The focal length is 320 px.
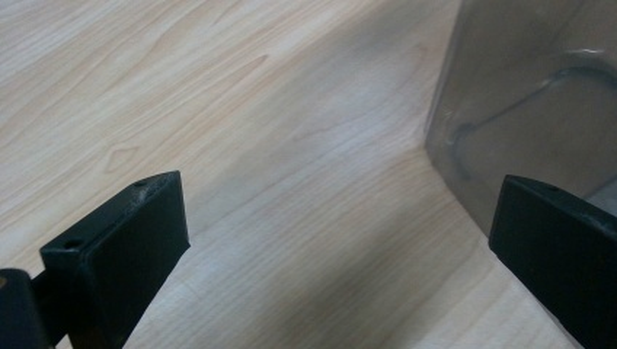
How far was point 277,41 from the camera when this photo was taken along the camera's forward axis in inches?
7.80

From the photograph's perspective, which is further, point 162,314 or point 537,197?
point 162,314

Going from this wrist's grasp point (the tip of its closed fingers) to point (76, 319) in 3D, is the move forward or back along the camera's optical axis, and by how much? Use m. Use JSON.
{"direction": "back", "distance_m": 0.056}

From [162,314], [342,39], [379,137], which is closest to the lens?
[162,314]

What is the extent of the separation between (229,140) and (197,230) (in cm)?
5.1

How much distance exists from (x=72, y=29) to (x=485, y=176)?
0.905ft

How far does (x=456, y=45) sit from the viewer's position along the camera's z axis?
188 millimetres

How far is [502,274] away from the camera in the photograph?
0.137m

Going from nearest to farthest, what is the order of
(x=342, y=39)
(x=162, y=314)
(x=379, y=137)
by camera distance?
1. (x=162, y=314)
2. (x=379, y=137)
3. (x=342, y=39)

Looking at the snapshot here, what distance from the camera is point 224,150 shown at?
170mm

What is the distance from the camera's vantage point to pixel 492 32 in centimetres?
18.9

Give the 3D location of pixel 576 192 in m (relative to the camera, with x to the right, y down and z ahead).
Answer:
(0.127, 0.008, 0.148)

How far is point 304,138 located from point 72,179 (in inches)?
5.05

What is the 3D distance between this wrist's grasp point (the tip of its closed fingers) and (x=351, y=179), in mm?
47

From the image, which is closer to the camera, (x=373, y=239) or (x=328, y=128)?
(x=373, y=239)

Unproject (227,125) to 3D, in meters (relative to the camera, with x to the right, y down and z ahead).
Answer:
(-0.045, -0.027, 0.176)

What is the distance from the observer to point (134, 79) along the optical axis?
0.194 m

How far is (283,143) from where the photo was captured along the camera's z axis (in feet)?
0.556

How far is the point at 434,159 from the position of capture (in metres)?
0.160

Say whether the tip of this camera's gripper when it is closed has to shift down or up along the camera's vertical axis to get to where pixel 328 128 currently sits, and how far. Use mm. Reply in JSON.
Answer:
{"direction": "up", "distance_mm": 32}

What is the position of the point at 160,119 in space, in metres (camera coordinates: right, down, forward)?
(-0.085, -0.032, 0.181)

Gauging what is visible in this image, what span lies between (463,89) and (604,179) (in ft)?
0.258

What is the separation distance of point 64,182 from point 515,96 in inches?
9.83

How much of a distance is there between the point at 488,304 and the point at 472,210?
0.041 m

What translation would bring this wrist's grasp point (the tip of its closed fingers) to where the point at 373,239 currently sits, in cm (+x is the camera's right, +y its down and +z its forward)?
(2.0, 2.2, 3.3)

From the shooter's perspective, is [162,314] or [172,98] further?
[172,98]

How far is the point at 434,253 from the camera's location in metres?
0.142
